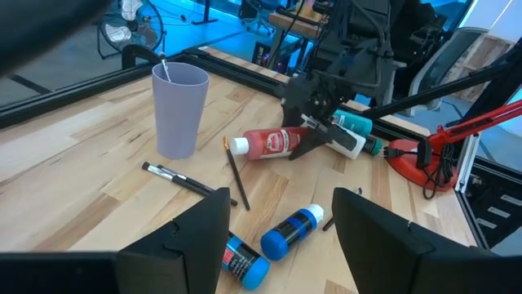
- Before I do anything, I need to know how wide the red bottle is.
- Around 4.8 centimetres, I'd say.
- If you stretched a string from the white cap near x=240, y=147 straight to the red bottle near x=271, y=143, how long would it be?
- roughly 5.3 centimetres
